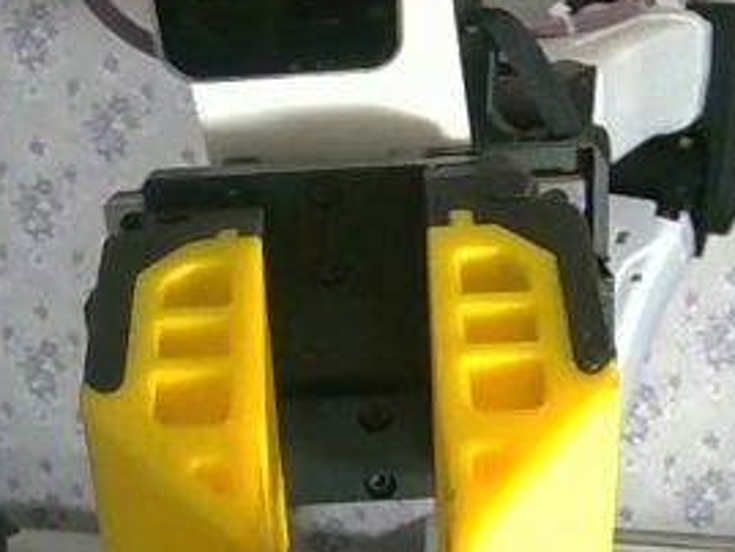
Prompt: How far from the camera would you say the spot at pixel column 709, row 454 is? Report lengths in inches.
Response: About 32.0 inches from the camera.

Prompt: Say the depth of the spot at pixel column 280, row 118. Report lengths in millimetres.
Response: That's 211 millimetres.

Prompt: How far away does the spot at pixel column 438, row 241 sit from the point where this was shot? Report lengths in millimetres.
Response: 171 millimetres from the camera.

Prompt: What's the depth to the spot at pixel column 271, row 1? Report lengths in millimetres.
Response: It's about 178 millimetres away.

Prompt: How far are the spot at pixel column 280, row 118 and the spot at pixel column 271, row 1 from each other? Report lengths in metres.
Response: Somewhere around 0.036 metres.

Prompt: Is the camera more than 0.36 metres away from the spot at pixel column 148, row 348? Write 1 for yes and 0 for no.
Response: 0

